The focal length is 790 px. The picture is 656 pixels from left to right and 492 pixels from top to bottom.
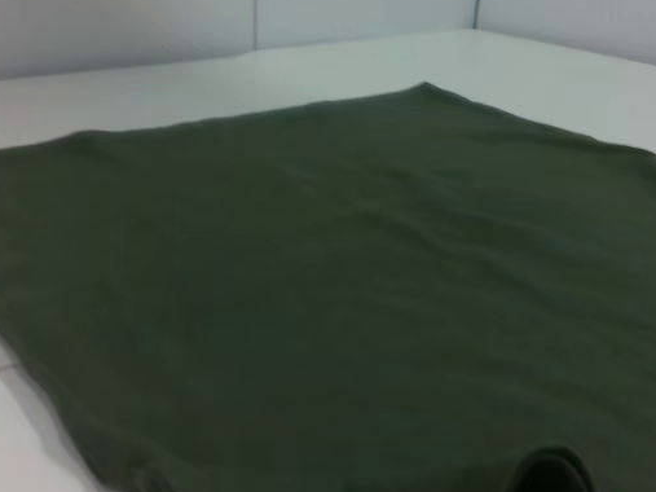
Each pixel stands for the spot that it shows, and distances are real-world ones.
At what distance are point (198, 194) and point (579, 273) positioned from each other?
25.0cm

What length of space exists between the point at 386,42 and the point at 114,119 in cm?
51.1

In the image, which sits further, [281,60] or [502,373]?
[281,60]

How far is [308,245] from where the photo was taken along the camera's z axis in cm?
47.2

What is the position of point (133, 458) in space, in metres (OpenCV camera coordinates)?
(-0.069, 0.076, 0.278)

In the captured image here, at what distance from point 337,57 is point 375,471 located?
2.558 ft

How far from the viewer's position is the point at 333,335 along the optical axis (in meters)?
0.38

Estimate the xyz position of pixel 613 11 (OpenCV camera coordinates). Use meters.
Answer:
(0.368, -0.303, 1.052)

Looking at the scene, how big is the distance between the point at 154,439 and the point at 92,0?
2.310 ft

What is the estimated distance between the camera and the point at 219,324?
1.257 feet

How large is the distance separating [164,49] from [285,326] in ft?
2.14

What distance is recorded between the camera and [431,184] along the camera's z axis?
0.58 m

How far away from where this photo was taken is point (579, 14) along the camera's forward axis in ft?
3.59

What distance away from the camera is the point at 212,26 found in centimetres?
97.9

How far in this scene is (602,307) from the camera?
1.375 ft

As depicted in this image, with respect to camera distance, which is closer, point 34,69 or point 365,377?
point 365,377

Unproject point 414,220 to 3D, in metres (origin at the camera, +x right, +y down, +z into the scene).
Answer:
(0.056, -0.016, 0.514)

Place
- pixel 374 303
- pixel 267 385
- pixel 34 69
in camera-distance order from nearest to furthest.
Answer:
pixel 267 385 → pixel 374 303 → pixel 34 69

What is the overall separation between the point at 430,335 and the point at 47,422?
0.18 meters

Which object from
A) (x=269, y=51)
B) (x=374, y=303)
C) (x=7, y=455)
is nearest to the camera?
(x=7, y=455)

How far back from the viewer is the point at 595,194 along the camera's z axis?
0.57 m

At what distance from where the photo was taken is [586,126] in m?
0.75

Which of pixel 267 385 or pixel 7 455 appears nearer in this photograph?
pixel 7 455
